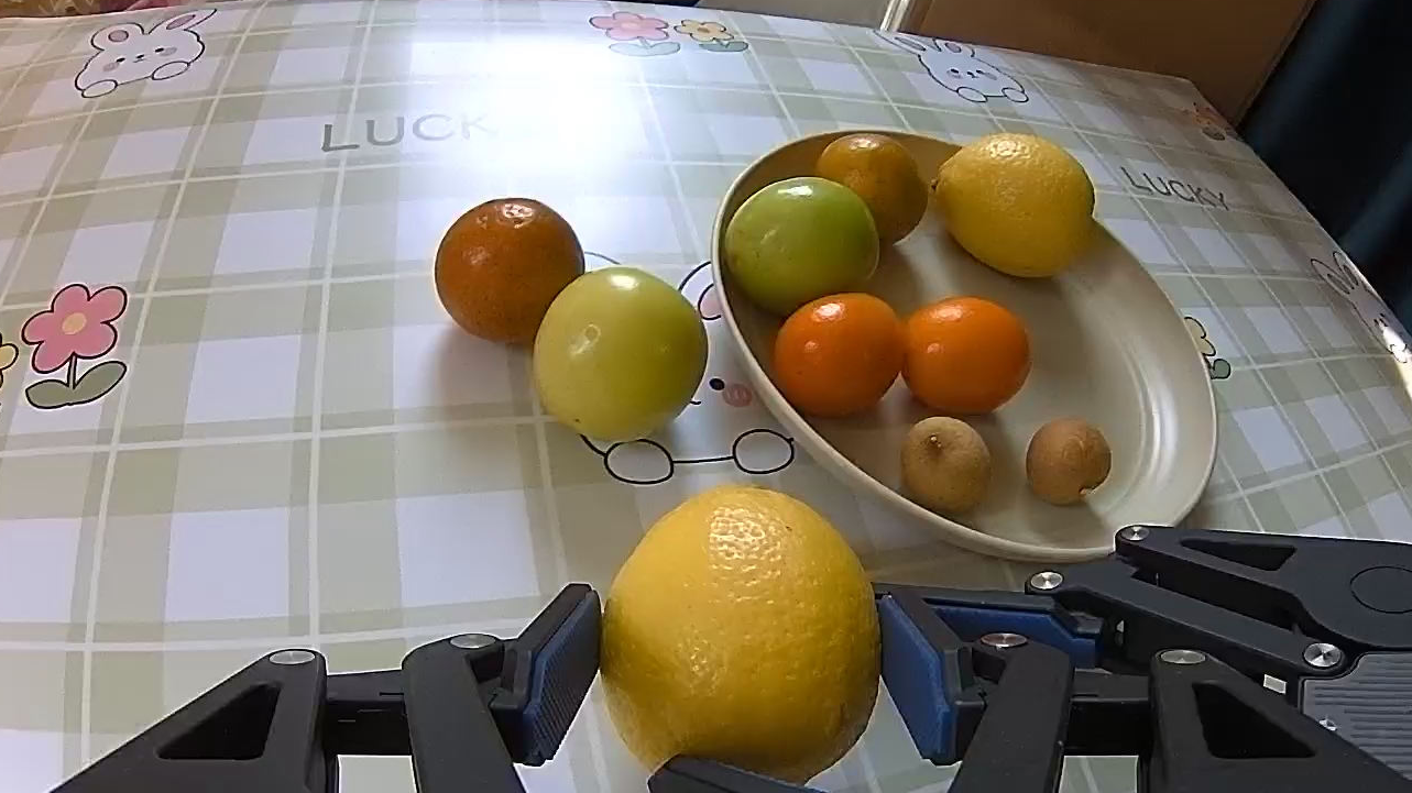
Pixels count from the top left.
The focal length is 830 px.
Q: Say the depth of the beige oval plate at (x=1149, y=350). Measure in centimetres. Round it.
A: Approximately 29 cm.
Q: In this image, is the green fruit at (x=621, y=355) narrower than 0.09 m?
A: Yep.
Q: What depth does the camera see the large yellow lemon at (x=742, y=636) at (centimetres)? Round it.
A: Approximately 12 cm.
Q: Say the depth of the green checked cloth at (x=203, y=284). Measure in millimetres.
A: Approximately 224 mm.
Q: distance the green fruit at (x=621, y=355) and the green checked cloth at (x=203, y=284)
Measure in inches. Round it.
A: Approximately 6 in.
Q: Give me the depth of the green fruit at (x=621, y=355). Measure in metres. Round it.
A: Approximately 0.20 m.
